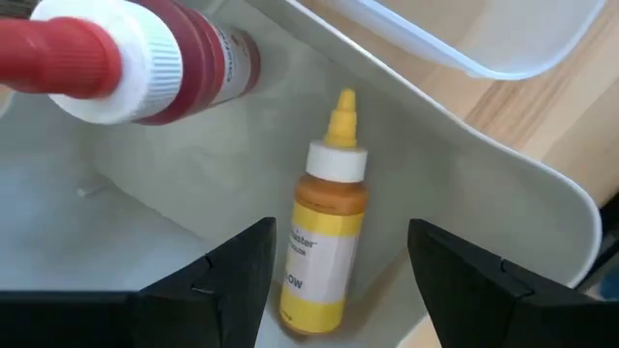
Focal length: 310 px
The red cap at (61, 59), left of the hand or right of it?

Left.

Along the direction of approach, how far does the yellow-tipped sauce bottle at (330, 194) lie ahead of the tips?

3.3 cm.

